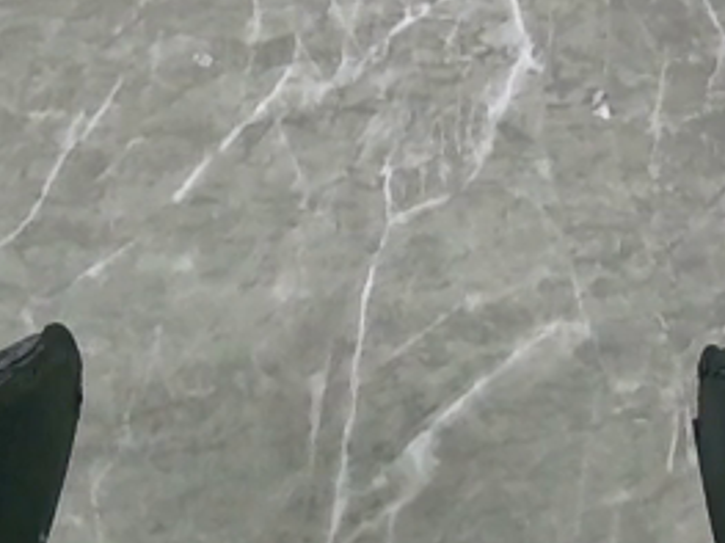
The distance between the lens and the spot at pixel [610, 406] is 41.6 centimetres.
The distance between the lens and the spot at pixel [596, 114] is 47.9 centimetres.
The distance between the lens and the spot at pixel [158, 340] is 38.4 centimetres.
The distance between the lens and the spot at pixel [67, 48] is 42.6 centimetres.
